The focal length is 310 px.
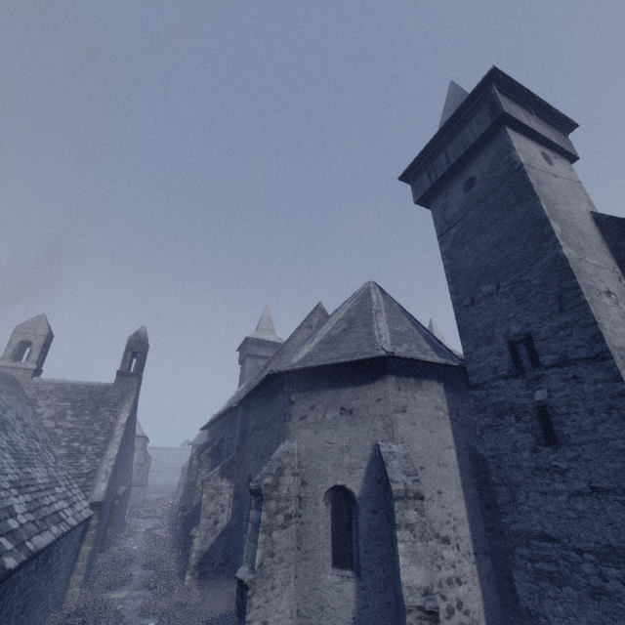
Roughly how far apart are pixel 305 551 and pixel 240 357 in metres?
24.6

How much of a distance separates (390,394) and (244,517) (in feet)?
28.0

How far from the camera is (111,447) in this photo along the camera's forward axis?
15.0 meters

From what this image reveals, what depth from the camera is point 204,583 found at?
12.0 meters

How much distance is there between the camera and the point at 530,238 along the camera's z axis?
8.01 m

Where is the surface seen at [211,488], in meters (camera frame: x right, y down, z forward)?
(-4.32, 7.54, 13.37)

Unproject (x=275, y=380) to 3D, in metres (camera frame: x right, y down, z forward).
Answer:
(-1.36, 2.51, 11.57)

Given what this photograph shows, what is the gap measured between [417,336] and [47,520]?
11798 millimetres

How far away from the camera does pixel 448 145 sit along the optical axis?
11.0 m

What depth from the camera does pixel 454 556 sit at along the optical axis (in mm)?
7504

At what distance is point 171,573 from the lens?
13492 mm

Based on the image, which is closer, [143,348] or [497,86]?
[497,86]

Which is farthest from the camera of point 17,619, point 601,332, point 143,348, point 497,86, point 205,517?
point 143,348

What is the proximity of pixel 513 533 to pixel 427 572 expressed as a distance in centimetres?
253

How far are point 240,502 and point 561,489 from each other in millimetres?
11526

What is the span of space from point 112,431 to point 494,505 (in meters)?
17.1

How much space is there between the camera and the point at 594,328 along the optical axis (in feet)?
21.1

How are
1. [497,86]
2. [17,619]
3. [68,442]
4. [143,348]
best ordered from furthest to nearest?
1. [143,348]
2. [68,442]
3. [497,86]
4. [17,619]

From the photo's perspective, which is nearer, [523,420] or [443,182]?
[523,420]

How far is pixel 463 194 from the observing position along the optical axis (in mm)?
10438

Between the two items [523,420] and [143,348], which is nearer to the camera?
[523,420]

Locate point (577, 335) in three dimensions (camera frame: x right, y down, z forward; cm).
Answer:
(566, 49, 667)

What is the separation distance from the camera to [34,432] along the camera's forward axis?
13.2 m
